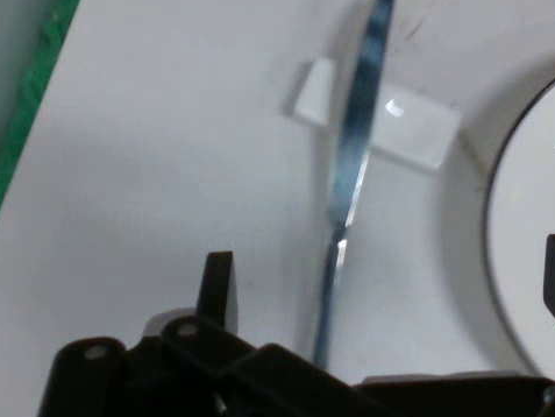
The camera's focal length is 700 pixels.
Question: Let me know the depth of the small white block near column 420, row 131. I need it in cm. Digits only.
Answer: 32.2

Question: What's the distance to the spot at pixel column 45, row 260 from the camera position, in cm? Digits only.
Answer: 34.4

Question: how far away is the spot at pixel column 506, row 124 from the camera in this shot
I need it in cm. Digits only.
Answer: 33.5

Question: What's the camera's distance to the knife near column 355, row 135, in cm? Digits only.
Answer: 32.5

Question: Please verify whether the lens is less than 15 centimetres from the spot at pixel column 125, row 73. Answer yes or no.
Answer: No.

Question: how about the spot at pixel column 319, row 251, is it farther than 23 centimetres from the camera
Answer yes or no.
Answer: Yes.

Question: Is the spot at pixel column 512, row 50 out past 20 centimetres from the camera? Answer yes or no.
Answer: Yes.

